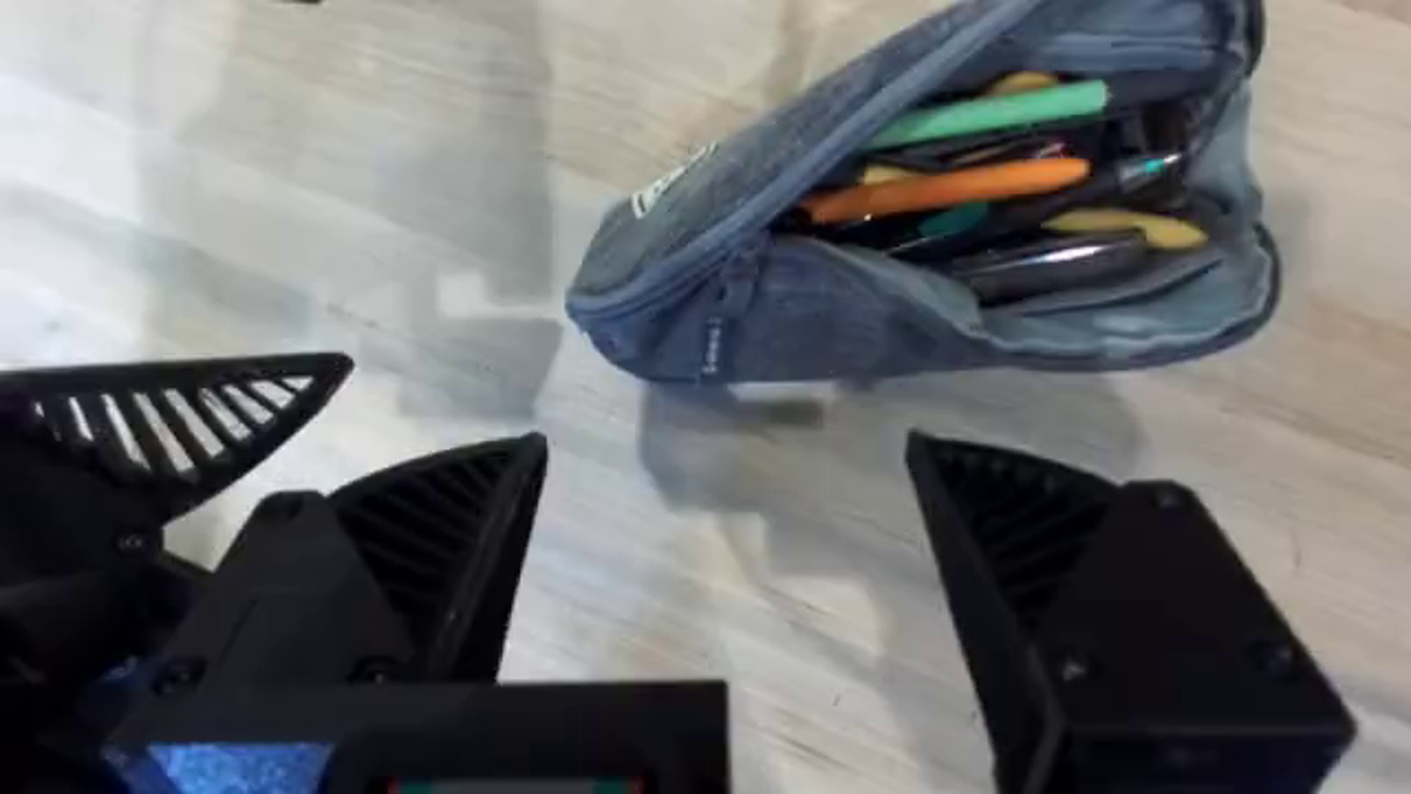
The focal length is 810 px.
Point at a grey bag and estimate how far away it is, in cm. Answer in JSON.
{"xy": [713, 298], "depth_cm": 25.5}
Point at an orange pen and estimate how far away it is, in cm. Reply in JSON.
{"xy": [1006, 179], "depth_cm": 24.7}
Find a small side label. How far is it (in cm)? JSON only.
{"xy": [644, 199], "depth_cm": 28.6}
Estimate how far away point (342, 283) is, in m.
0.359
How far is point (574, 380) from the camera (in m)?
0.345
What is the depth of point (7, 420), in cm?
18.0
